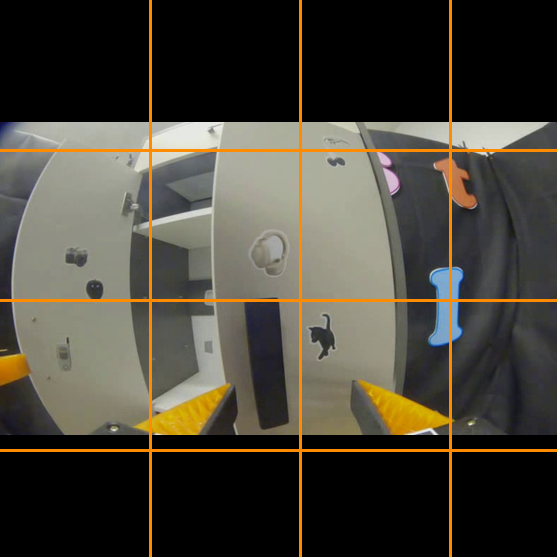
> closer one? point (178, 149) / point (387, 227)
Point (387, 227).
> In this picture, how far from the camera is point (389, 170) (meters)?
0.716 m.
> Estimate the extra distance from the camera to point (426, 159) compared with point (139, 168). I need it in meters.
0.303 m.
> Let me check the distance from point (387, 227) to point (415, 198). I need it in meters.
0.561 m.
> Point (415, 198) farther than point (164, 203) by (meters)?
0.181 m.
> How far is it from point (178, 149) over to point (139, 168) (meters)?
0.103 m.
